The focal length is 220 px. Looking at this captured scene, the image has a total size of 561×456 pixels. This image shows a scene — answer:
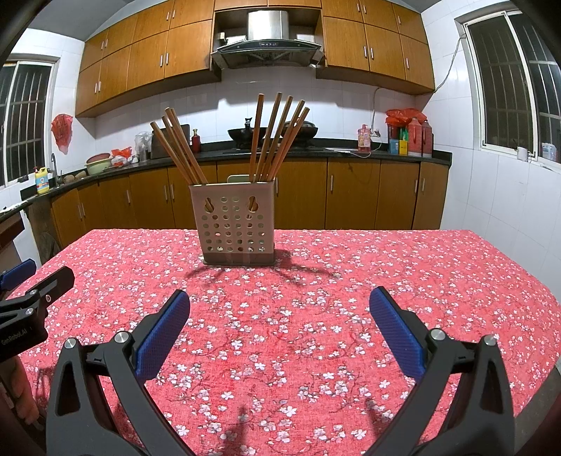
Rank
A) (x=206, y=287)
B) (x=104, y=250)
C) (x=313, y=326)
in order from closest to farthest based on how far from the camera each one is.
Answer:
(x=313, y=326), (x=206, y=287), (x=104, y=250)

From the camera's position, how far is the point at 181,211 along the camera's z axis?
1.48 m

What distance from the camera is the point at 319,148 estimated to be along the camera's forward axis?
1610 millimetres

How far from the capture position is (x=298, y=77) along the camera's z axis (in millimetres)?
1642

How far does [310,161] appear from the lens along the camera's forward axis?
1395 millimetres

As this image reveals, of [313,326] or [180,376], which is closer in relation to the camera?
[180,376]

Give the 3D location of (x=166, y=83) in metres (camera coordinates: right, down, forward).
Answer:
(-0.985, -1.257, 1.378)

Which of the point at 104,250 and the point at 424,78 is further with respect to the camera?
the point at 424,78

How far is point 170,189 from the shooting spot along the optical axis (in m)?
1.42

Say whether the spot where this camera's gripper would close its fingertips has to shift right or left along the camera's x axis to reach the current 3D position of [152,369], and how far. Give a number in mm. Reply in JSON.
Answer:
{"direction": "left", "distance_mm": 51}

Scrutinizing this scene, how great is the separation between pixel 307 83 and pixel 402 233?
179.1cm

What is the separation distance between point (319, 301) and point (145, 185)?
63.09 inches

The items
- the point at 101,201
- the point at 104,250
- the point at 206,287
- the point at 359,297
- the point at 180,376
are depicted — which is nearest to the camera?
the point at 180,376

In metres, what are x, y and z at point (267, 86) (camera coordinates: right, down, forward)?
(-0.119, -1.291, 1.667)

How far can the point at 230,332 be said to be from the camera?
0.740ft

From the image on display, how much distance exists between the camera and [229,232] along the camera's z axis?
346 millimetres

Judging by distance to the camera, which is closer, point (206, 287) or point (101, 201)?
point (206, 287)

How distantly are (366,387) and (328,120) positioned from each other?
6.698 feet

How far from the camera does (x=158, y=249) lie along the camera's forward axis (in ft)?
1.36

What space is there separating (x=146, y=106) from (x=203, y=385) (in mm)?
2409

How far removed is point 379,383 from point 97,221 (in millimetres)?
2059

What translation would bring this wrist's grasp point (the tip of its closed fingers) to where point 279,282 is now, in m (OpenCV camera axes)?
(-0.002, 0.046, 0.189)

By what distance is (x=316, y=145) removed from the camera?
6.174 feet

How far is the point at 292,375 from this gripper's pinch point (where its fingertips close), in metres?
0.11

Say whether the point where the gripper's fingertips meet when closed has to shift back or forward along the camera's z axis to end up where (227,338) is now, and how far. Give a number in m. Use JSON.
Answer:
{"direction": "forward", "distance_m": 0.088}

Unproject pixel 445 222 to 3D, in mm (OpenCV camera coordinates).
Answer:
(1495, -52, 1535)

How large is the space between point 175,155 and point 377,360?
36.6 cm
